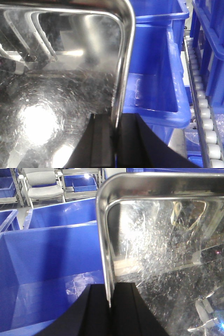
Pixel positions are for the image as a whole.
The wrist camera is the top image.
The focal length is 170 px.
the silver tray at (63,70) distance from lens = 180 millimetres.
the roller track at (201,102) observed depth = 475 millimetres.
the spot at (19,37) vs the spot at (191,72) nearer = The spot at (19,37).
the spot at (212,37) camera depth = 404 millimetres.
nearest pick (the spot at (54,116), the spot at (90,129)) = The spot at (90,129).
